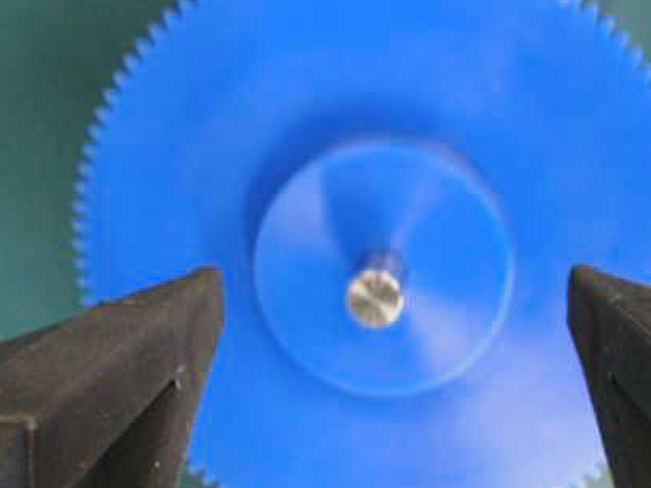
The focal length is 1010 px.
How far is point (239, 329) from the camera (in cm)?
24.5
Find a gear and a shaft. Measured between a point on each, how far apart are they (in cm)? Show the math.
Gear: pixel (408, 69), depth: about 22.8 cm
Shaft: pixel (378, 296), depth: about 21.6 cm
Gap in the image plane: about 5.1 cm
Depth gap = 22.8 - 21.6 = 1.2 cm
Straight-line distance = sqrt(gap in the image plane^2 + depth gap^2) = sqrt(5.1^2 + 1.2^2) = 5.2 cm
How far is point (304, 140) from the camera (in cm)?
23.3
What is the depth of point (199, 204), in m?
0.238
